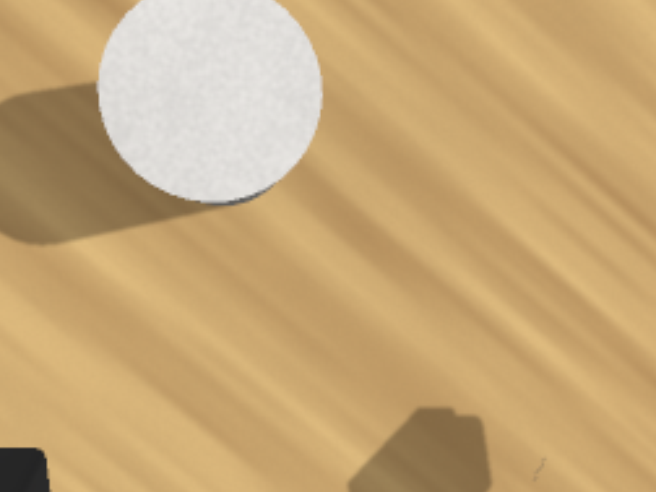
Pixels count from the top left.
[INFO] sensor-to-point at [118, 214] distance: 10 inches
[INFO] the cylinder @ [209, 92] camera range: 6 inches
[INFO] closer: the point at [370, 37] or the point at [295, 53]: the point at [295, 53]
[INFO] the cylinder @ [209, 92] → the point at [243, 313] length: 4 inches
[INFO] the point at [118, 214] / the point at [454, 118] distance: 2 inches
